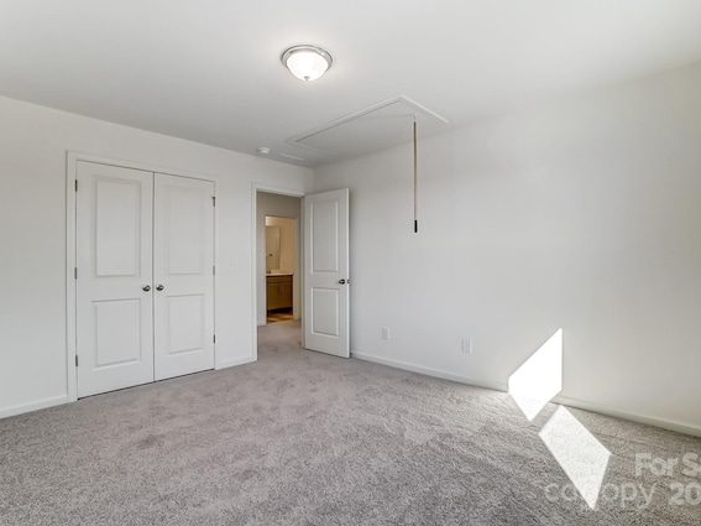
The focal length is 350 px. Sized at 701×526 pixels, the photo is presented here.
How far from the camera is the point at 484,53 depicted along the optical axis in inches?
86.3

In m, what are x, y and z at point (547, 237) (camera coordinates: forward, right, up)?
(2.88, 1.66, 0.22)

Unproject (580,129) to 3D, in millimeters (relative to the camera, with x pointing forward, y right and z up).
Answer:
(2706, 1830, 1060)

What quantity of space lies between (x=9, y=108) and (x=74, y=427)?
2.54 m

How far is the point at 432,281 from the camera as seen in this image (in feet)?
12.1

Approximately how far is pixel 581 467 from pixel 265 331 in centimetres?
512

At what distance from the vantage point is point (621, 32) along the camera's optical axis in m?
1.96

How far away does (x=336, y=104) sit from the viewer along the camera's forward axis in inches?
116

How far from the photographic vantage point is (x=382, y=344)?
4.17 m

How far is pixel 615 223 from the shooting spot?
2.54 metres

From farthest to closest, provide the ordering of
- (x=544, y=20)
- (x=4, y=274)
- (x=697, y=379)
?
(x=4, y=274) → (x=697, y=379) → (x=544, y=20)

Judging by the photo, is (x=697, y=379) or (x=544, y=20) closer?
(x=544, y=20)

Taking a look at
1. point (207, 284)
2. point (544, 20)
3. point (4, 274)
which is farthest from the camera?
point (207, 284)

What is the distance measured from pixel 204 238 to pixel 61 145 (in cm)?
143

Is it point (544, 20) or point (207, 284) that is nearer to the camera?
point (544, 20)

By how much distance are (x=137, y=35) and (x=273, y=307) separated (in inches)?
257

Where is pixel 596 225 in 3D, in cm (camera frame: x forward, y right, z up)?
(263, 191, 29)

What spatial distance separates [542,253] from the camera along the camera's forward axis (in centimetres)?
291

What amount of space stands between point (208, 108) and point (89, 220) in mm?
1512

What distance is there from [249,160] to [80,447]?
3.21m

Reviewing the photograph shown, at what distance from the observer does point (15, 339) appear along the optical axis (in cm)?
295

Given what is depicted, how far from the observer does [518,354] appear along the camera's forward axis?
3.06 meters

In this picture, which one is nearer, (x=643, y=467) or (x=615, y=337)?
(x=643, y=467)
